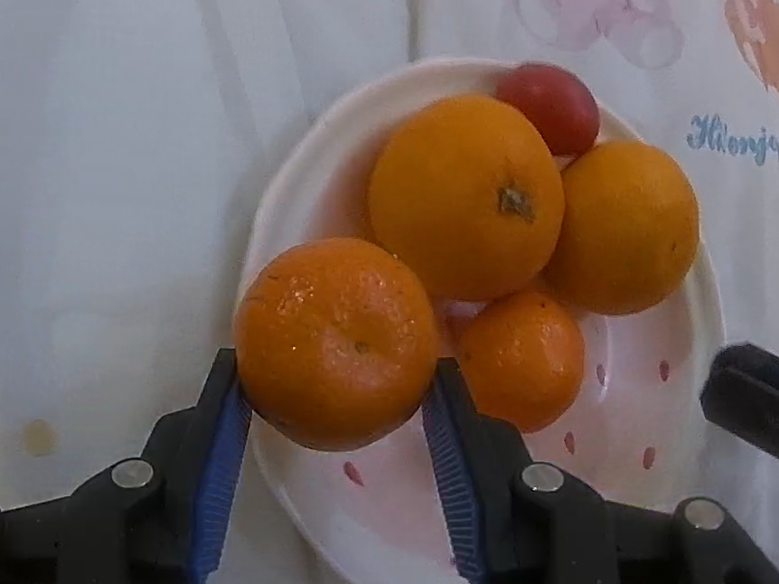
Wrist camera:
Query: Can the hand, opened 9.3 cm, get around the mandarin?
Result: yes
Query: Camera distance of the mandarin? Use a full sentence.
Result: The z-distance from the camera to the mandarin is 10.0 cm.
